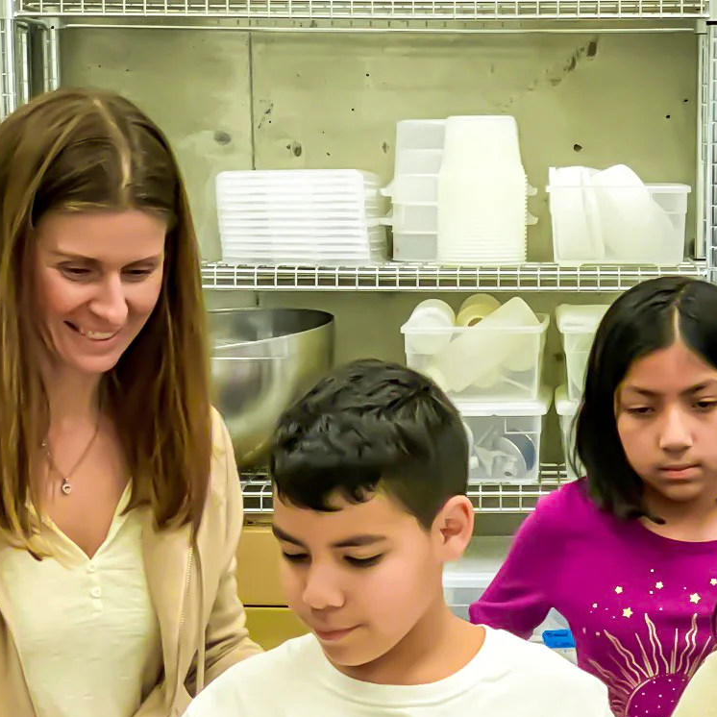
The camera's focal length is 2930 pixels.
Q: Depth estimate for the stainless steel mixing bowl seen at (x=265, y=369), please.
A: 395.6 centimeters.
